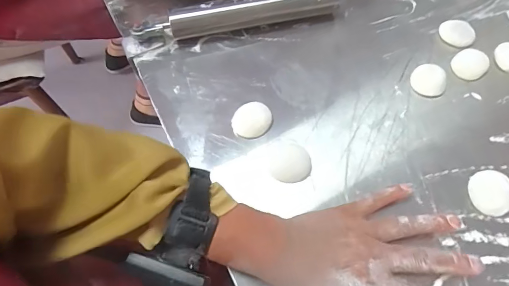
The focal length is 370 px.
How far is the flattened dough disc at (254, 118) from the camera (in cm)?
40.3
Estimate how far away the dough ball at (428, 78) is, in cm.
41.3
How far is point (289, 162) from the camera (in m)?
0.376
